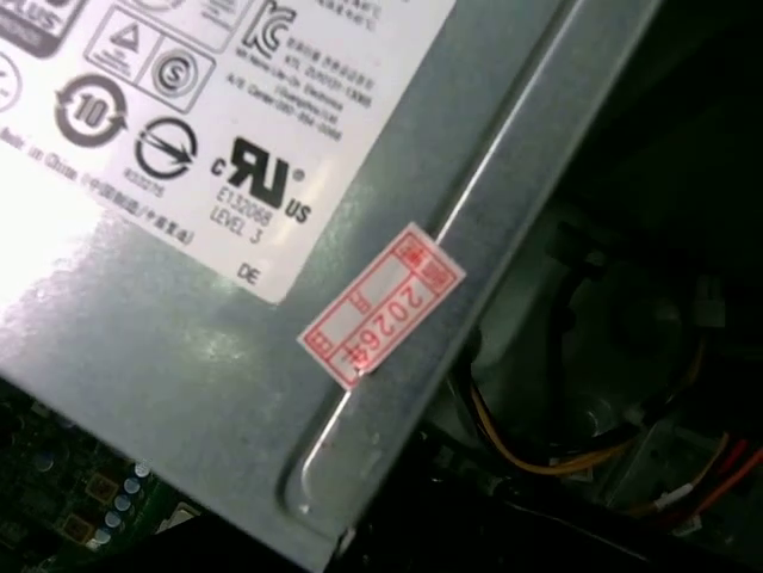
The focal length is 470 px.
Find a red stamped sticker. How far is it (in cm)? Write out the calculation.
Pixel: (411, 277)
Edges: (322, 366), (439, 248)
Span in the image = √((439 - 322)² + (366 - 248)²) = 166 px
Actual span ≈ 1.5 cm
Depth = focal length · actual span / span in the image = 470 · 1.5 / 166 = 4.2 cm
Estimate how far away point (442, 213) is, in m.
0.043
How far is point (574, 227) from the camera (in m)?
0.193
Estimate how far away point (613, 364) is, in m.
0.192
